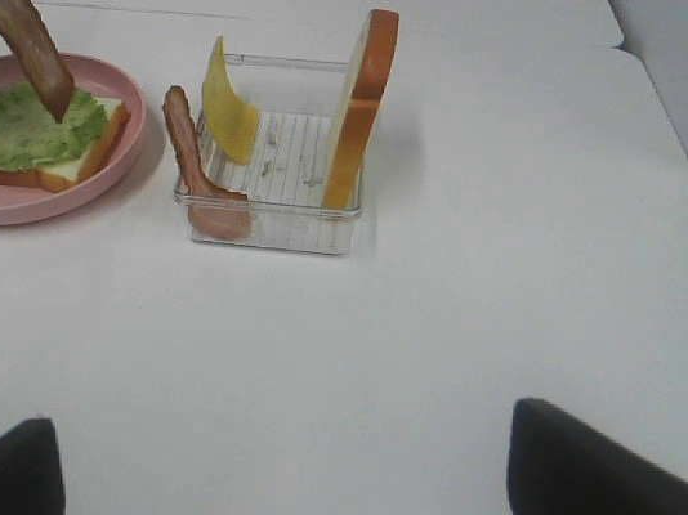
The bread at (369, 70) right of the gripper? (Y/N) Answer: Y
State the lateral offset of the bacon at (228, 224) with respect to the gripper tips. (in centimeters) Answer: Close to 2.7 cm left.
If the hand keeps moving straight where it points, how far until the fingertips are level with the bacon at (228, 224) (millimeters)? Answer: Close to 349 mm.
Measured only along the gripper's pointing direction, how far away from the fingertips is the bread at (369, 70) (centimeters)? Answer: The bread at (369, 70): 33.4 cm.
